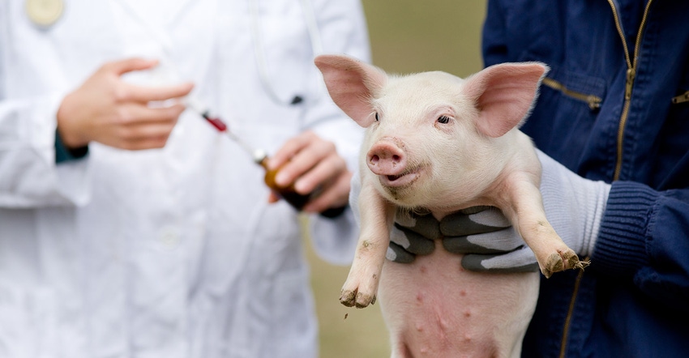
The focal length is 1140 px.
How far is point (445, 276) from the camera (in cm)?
106.6
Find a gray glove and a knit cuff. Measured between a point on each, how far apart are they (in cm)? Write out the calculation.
Gray glove: at (501, 238), depth ≈ 104.9 cm
Knit cuff: at (624, 229), depth ≈ 107.7 cm
Gap across the image ≈ 12.0 cm
Depth gap = 107.7 - 104.9 = 2.8 cm
Total distance = √(gap across the image² + depth gap²) = √(12.0² + 2.8²) = 12.3 cm
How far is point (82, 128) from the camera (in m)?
1.371
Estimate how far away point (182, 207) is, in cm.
144.6
